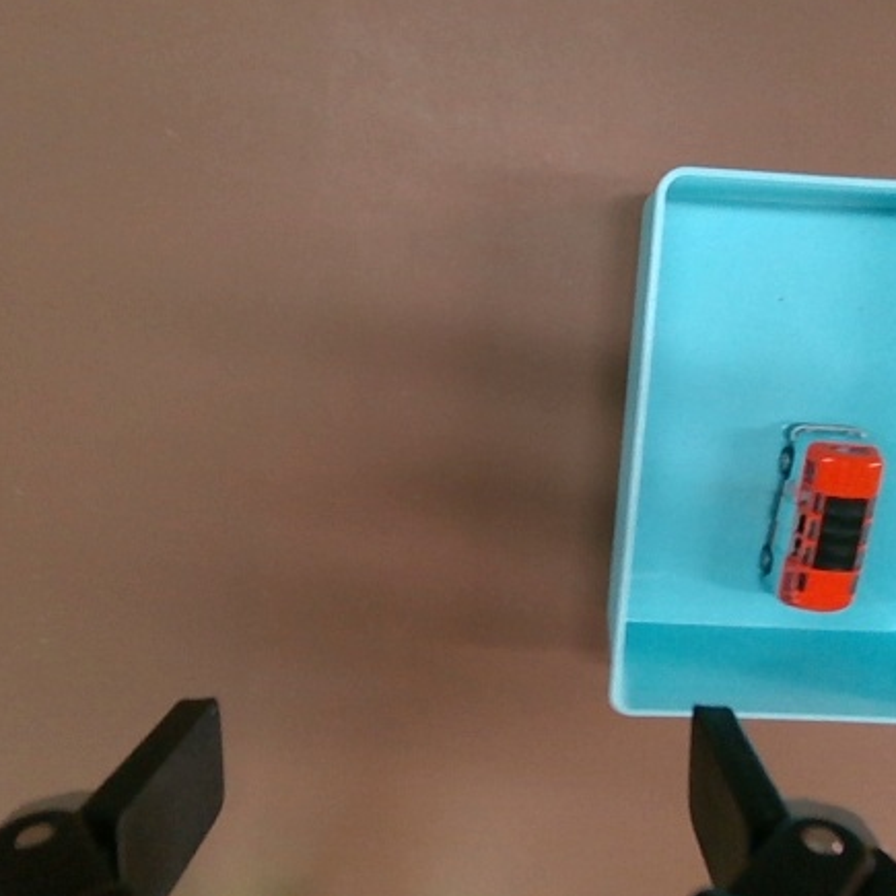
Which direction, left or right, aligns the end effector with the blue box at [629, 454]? That's right.
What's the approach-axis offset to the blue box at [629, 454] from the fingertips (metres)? 0.312 metres.
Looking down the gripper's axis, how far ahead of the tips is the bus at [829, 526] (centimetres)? Looks like 33.6 centimetres.
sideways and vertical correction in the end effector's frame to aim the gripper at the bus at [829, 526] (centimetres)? Move the gripper 21.2 centimetres to the right and 3.7 centimetres down.
